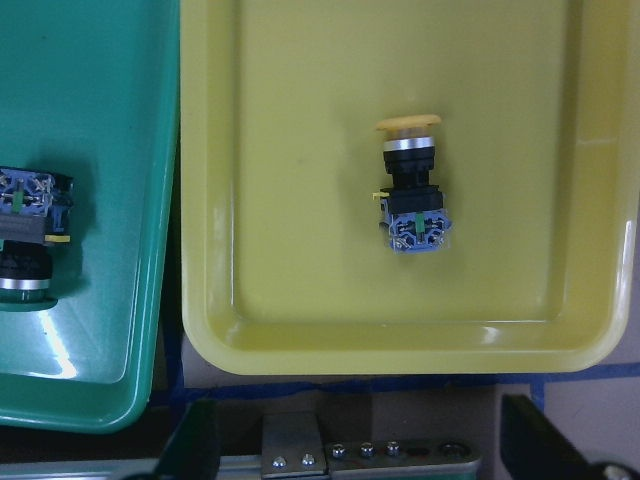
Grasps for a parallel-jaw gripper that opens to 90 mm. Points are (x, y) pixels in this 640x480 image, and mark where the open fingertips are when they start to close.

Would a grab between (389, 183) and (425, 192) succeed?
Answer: No

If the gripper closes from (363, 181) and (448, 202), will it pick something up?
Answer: Yes

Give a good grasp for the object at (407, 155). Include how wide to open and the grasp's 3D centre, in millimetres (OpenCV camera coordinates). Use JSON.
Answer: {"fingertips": [[352, 192], [449, 180]], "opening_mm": 60, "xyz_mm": [48, -32, 282]}

